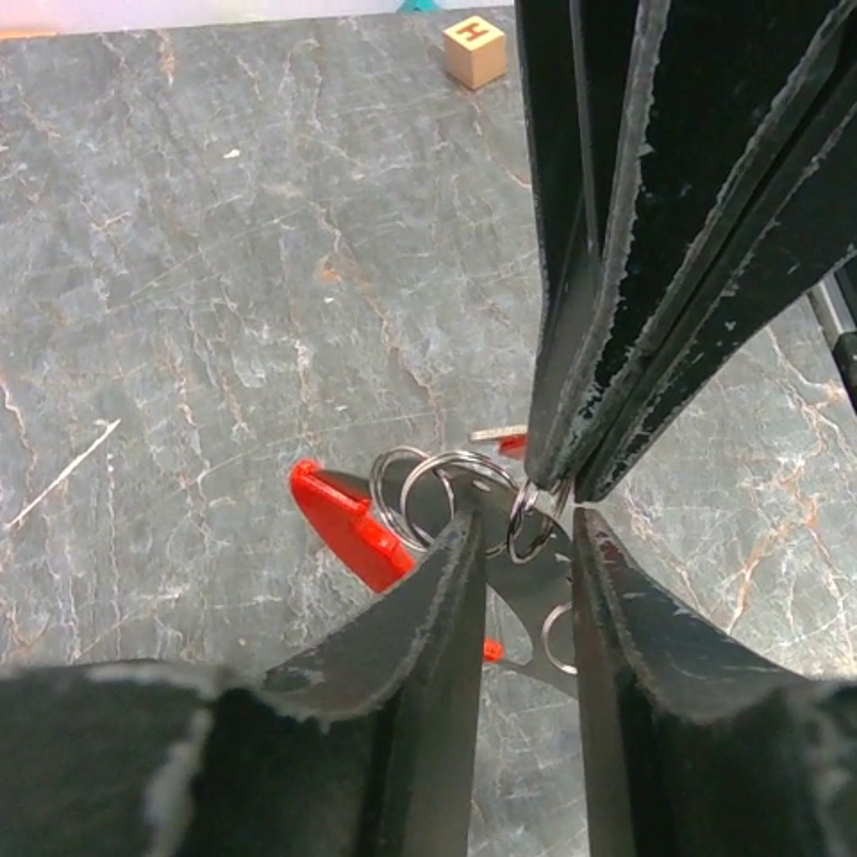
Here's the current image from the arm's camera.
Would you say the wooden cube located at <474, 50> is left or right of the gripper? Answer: left
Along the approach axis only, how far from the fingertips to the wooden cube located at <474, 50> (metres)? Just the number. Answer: 0.434
